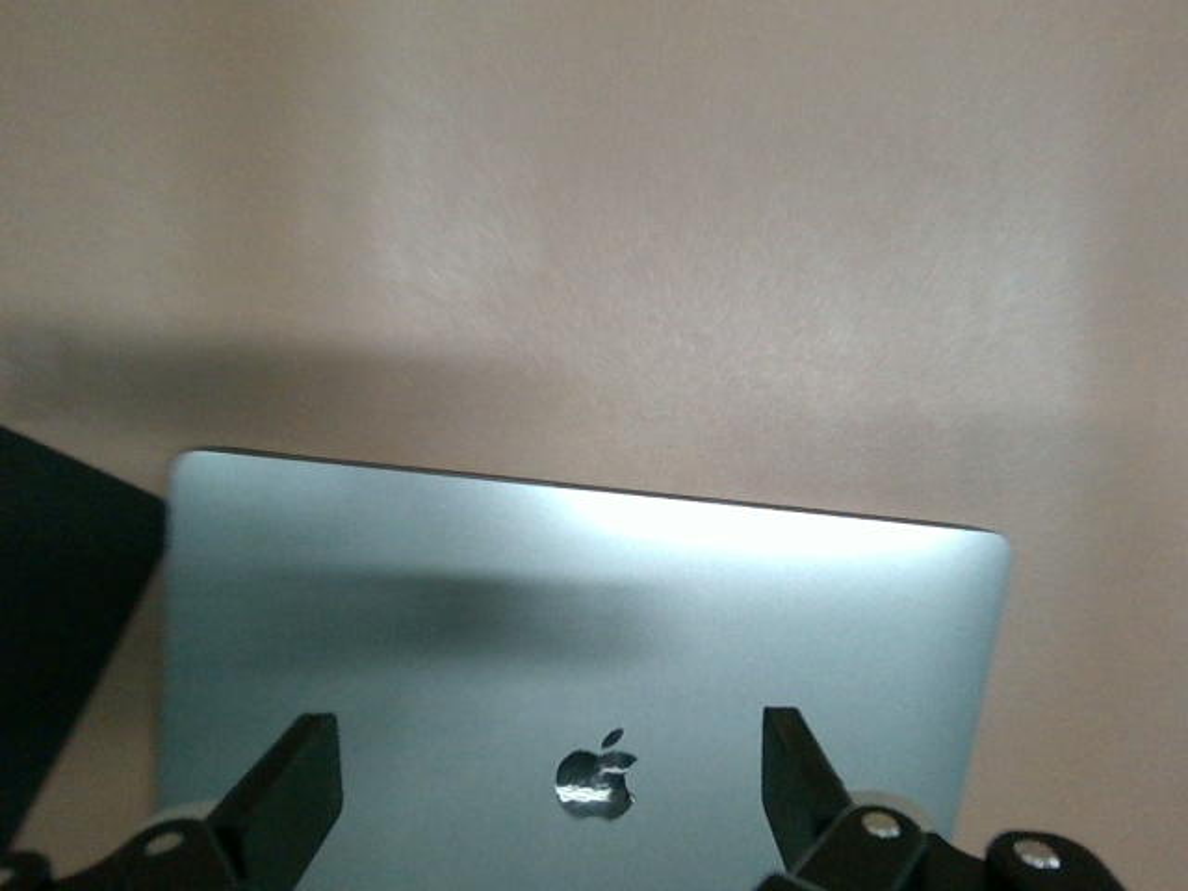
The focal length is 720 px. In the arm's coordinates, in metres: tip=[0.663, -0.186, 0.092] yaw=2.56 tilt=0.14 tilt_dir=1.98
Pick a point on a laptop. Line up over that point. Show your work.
Laptop: at (546, 663)
Spot straight below the gripper: (539, 587)
Error right in the picture ≈ 0.002 m
Error up in the picture ≈ -0.029 m
Picture right, in the arm's axes = (cos(yaw), sin(yaw)) = (cos(2.56), sin(2.56)) = (-0.836, 0.549)
Picture up, in the arm's axes = (-sin(yaw), cos(yaw)) = (-0.549, -0.836)
Move = error right · picture right + error up · picture up = 0.002 · (-0.836, 0.549) + (-0.029) · (-0.549, -0.836) = (0.014, 0.025) m
Goal = tip + move = (0.663, -0.186) + (0.014, 0.025) = (0.677, -0.161) m
Length of the move = √(0.014² + 0.025²) = 0.029 m
Lined up to begin with (within 0.02 m)? 0.029 ≥ 0.02, so no
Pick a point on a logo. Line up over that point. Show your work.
Logo: at (591, 780)
Spot straight below the gripper: (539, 587)
Error right in the picture ≈ 0.017 m
Error up in the picture ≈ -0.076 m
Picture right, in the arm's axes = (cos(yaw), sin(yaw)) = (cos(2.56), sin(2.56)) = (-0.836, 0.549)
Picture up, in the arm's axes = (-sin(yaw), cos(yaw)) = (-0.549, -0.836)
Move = error right · picture right + error up · picture up = 0.017 · (-0.836, 0.549) + (-0.076) · (-0.549, -0.836) = (0.028, 0.073) m
Goal = tip + move = (0.663, -0.186) + (0.028, 0.073) = (0.691, -0.113) m
Length of the move = √(0.028² + 0.073²) = 0.078 m
Lined up to begin with (within 0.02 m)? 0.078 ≥ 0.02, so no
